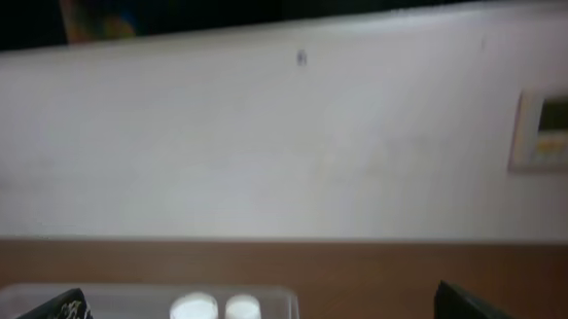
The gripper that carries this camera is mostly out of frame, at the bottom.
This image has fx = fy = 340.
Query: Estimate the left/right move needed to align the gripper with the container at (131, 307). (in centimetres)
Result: Just about 12.9 cm to the left.
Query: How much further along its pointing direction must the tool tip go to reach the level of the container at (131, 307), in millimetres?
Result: 201 mm more.
